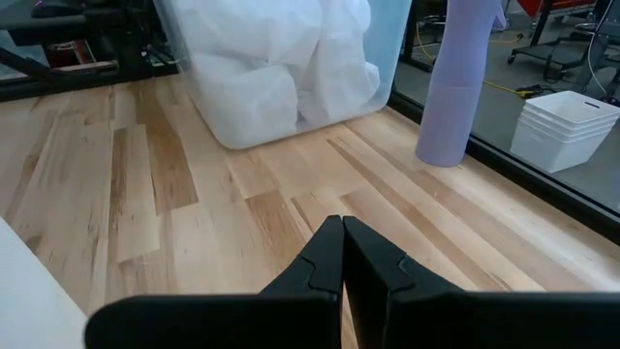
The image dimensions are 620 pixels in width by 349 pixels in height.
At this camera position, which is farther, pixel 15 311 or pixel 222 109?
pixel 222 109

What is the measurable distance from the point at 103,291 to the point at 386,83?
0.441 metres

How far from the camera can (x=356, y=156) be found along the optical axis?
15.76 inches

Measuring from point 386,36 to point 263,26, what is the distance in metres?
0.187

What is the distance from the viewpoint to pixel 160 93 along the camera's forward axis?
0.592 meters

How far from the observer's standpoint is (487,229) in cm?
29.5

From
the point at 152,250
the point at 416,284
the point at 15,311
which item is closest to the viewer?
the point at 416,284

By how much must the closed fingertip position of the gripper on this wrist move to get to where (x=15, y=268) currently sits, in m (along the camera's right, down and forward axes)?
(-0.157, 0.027, 0.044)

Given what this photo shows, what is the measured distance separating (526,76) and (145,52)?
3539mm

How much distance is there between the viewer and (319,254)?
7.4 centimetres

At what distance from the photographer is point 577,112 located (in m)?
1.666

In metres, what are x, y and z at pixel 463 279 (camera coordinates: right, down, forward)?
(0.123, 0.084, 0.252)

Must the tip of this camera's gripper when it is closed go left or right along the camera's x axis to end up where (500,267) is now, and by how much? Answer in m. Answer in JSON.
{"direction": "right", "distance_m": 0.147}

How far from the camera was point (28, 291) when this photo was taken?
158 mm

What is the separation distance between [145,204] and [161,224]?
4.2 cm

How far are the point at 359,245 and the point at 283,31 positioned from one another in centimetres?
33.8

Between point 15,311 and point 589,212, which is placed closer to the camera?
point 15,311

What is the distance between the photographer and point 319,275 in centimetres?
6.4

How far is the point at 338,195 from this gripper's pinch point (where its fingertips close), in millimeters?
232

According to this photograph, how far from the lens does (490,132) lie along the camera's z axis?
2.206 m

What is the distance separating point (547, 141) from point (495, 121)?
65.0 cm

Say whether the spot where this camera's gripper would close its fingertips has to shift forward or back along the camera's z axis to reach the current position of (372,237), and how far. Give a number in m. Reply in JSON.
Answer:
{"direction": "back", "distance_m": 0.024}

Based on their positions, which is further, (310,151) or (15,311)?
(310,151)

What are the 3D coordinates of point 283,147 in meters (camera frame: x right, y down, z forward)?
(-0.038, -0.038, 0.423)

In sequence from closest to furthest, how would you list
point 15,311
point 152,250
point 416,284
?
point 416,284 < point 15,311 < point 152,250

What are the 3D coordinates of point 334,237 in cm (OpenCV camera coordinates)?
(0.6, 1.7, 8.4)

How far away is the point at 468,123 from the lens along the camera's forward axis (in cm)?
35.1
